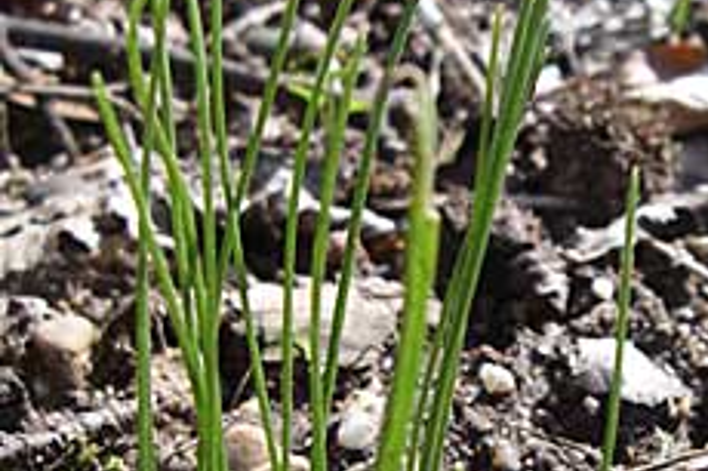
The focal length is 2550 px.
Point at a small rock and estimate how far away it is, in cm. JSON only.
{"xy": [632, 374], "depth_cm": 41.1}
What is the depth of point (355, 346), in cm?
41.6
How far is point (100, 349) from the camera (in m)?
0.41
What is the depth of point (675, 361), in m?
0.42
